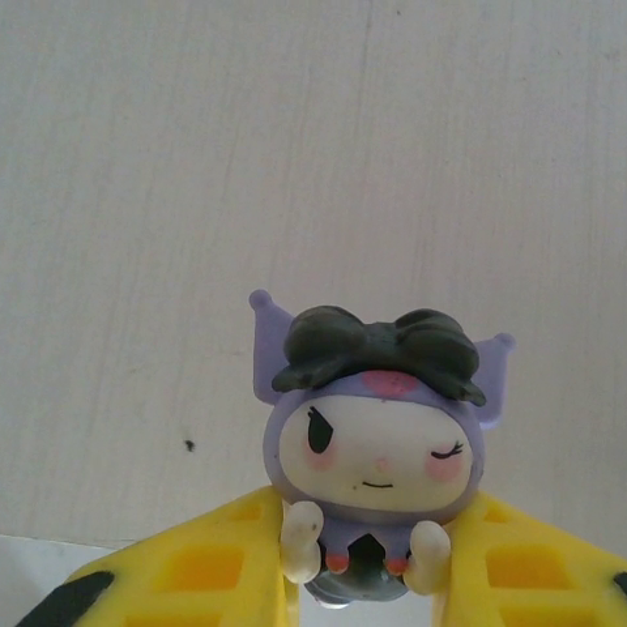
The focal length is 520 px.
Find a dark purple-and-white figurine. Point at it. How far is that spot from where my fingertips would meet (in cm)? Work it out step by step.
Where the fingertips would meet: pixel (364, 516), depth: about 9.3 cm
Dark purple-and-white figurine: pixel (383, 405), depth: about 7.5 cm
Forward = object depth - fingertip depth = 7.5 - 9.3 = -1.8 cm
Right of the fingertips: about 0.3 cm
Down from the fingertips: about -2.3 cm
Total distance = sqrt(forward^2 + right^2 + down^2) = sqrt((-1.8)^2 + 0.3^2 + (-2.3)^2) = 2.9 cm
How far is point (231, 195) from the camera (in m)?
0.14
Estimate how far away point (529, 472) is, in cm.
13.2
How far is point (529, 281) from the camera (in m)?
0.14
